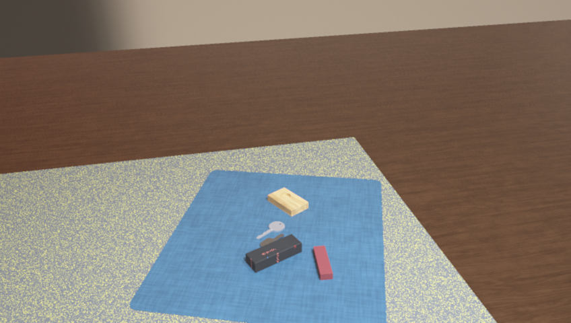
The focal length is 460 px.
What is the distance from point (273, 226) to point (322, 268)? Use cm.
13.2

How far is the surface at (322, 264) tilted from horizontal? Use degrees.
0

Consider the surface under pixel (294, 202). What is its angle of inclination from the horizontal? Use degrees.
0

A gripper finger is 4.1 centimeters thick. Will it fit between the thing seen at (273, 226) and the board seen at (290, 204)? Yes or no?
no

